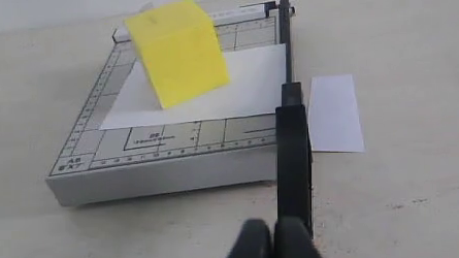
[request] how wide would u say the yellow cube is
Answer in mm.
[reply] 61
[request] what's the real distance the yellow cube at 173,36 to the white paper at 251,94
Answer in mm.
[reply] 75
